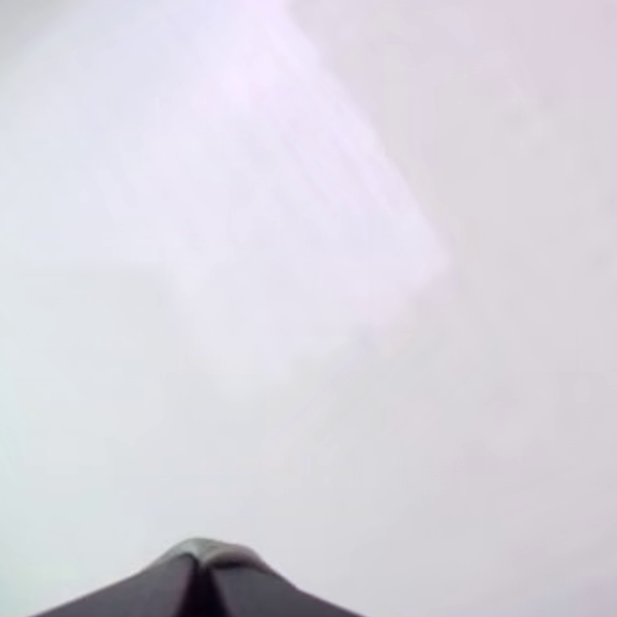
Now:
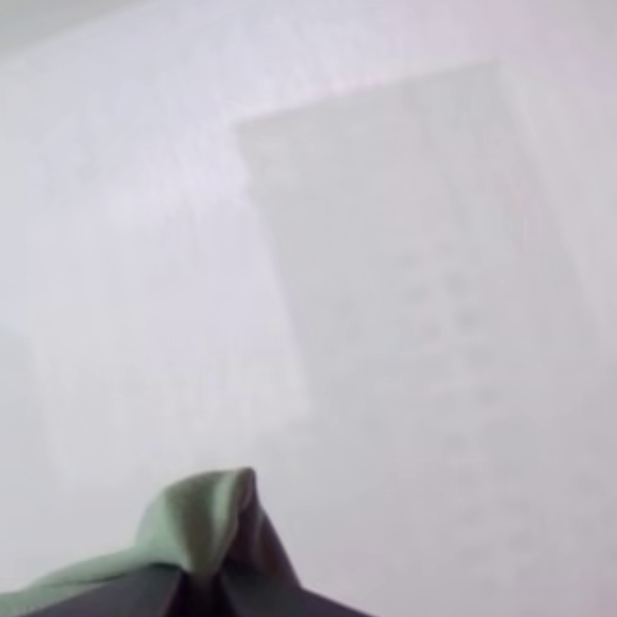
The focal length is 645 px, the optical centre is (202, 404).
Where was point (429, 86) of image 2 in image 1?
out of view
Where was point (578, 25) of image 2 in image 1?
out of view
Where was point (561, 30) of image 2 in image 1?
out of view
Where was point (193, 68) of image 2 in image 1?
out of view
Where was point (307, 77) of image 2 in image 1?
out of view
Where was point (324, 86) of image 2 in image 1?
out of view
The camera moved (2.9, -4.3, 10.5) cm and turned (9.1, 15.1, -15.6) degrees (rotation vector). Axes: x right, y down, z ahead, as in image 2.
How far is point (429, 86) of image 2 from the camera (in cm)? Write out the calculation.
In image 1: out of view, so can't triangulate
Depth ~ 46.2 cm
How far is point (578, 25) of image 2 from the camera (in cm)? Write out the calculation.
In image 1: out of view, so can't triangulate
Depth ~ 43.3 cm
